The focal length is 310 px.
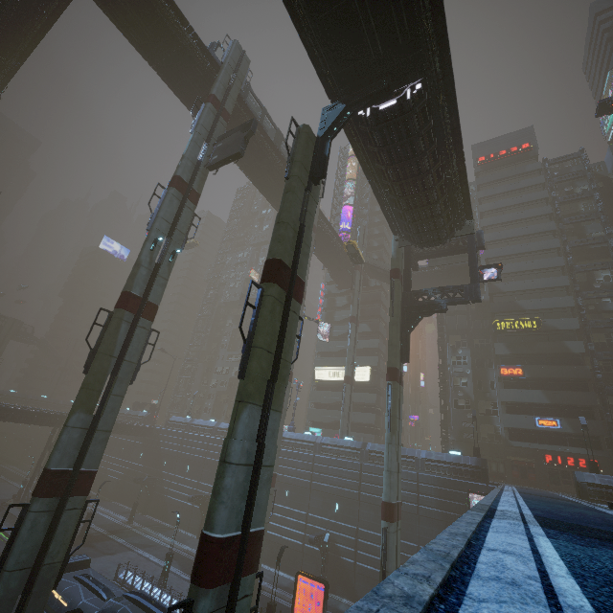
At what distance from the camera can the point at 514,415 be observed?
36.6 m

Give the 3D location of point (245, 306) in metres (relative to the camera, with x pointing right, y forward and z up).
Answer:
(-2.09, 10.54, 0.02)

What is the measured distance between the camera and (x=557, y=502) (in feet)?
45.1

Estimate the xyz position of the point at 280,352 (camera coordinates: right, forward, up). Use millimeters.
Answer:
(-961, 11180, -1694)

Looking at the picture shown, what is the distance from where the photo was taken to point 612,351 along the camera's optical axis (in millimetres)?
36906

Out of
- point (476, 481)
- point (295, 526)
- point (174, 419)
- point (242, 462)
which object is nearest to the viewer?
point (242, 462)

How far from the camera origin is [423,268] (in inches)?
1794

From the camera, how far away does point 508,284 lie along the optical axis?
43156 mm

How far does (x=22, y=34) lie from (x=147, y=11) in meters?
12.7

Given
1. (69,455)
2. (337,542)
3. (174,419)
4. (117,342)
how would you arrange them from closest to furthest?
(69,455) < (117,342) < (337,542) < (174,419)

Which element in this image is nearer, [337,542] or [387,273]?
[337,542]

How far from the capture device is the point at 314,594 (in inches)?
1161

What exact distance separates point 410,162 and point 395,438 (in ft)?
59.2

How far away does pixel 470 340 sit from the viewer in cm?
4534

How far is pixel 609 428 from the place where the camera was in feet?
108

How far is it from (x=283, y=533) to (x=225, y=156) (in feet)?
127

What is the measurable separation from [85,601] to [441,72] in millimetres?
31030

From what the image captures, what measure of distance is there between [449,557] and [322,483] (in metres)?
37.4

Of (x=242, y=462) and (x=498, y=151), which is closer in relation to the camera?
(x=242, y=462)

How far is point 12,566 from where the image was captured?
12297mm

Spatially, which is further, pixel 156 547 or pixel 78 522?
pixel 156 547

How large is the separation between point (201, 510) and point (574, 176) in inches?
2802

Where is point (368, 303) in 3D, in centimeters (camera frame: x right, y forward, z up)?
(1144, 5678, 62)
